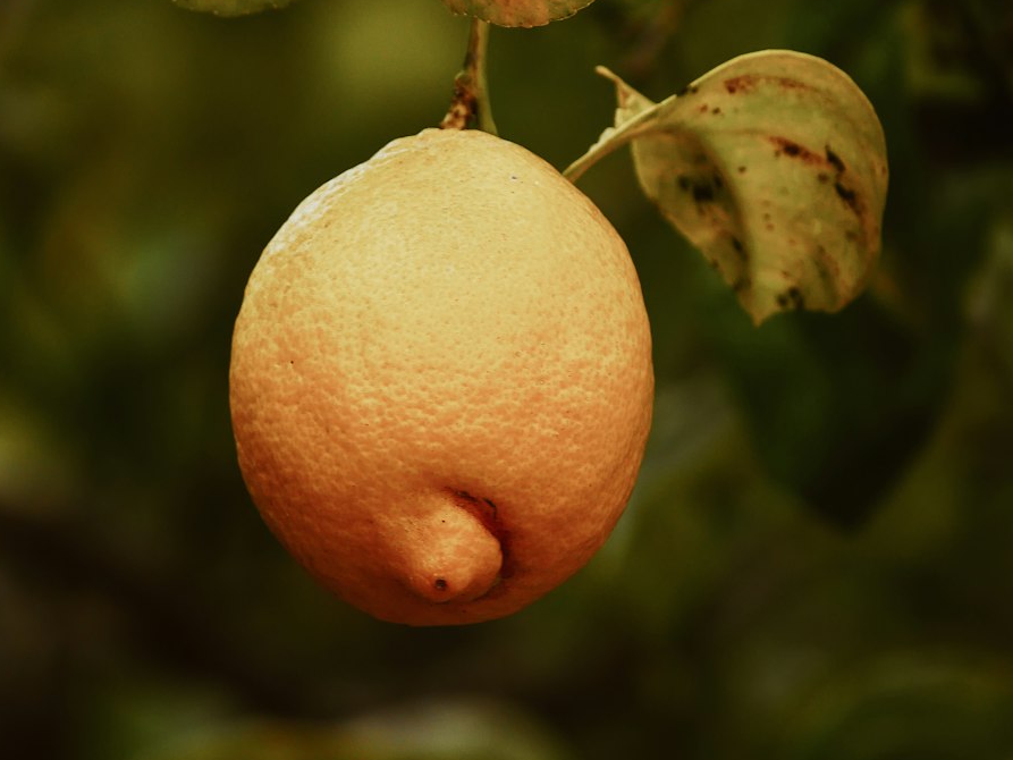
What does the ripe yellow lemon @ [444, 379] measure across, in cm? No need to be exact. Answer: 6 centimetres
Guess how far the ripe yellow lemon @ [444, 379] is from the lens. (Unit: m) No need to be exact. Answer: 0.41 metres
